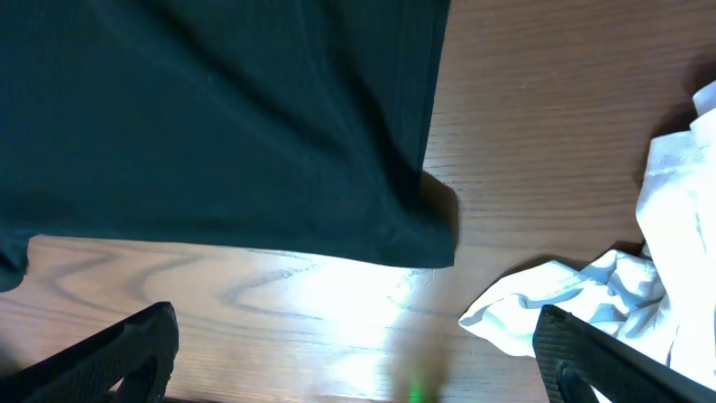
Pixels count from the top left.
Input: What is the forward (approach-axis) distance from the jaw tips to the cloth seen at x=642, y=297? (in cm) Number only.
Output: 11
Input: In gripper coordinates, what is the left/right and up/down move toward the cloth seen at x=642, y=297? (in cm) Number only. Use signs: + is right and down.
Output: [18, 8]
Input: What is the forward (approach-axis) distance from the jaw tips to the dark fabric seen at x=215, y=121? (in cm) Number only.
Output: 17
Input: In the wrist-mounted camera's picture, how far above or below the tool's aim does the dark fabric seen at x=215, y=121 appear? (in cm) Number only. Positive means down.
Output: -2
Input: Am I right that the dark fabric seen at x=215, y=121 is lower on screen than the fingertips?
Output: no
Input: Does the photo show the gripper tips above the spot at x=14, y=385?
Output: yes
